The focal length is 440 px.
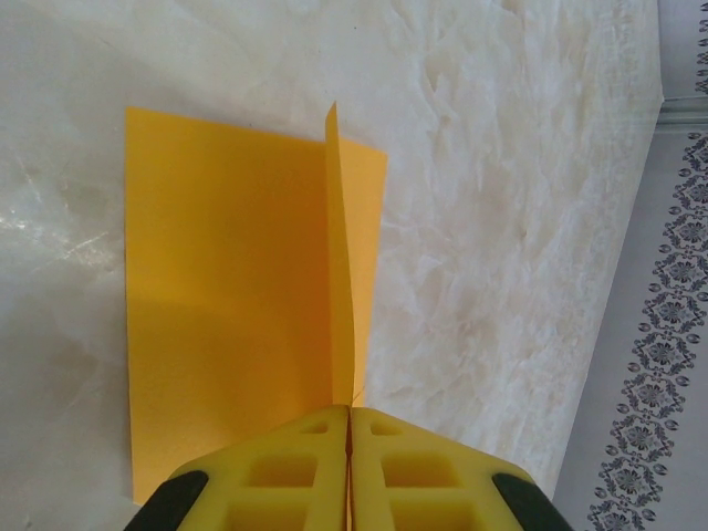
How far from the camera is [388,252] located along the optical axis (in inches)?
7.18

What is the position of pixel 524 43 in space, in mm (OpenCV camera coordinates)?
(101, -127, 243)

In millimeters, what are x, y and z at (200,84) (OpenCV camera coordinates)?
(-36, -46, 108)

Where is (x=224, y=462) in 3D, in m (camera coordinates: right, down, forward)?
(-0.019, 0.030, 0.066)

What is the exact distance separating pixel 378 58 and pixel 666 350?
62.8 cm

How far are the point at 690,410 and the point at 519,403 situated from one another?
1.154ft

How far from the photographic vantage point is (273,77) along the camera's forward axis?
0.405ft

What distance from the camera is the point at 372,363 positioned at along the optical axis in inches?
7.42

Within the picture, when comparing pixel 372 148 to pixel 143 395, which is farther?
pixel 372 148

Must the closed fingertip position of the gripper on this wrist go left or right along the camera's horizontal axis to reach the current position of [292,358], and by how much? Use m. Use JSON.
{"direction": "left", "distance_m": 0.018}

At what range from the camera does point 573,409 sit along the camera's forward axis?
55.7 cm

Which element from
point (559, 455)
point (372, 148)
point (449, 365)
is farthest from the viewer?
point (559, 455)

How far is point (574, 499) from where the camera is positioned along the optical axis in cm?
59.5

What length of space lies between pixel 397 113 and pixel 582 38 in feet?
0.768

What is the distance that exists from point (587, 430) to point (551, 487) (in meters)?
0.111

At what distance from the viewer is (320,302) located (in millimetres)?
144

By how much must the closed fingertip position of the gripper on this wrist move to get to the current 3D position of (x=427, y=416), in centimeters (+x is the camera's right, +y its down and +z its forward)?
(4.4, 4.7, 14.6)

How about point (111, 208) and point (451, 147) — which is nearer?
point (111, 208)

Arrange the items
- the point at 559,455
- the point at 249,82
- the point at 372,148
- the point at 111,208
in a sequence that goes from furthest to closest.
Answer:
the point at 559,455 > the point at 372,148 > the point at 249,82 > the point at 111,208

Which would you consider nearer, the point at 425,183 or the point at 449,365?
the point at 425,183

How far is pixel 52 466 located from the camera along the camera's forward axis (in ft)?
0.324

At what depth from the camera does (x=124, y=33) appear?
0.093m

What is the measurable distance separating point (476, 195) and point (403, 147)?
74mm

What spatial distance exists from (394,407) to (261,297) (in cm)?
11.1

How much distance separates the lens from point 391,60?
0.160m

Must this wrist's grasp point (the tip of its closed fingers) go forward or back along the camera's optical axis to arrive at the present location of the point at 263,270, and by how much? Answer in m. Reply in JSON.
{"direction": "forward", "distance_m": 0.034}

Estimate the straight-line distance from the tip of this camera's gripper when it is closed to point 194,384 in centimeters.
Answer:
5.0
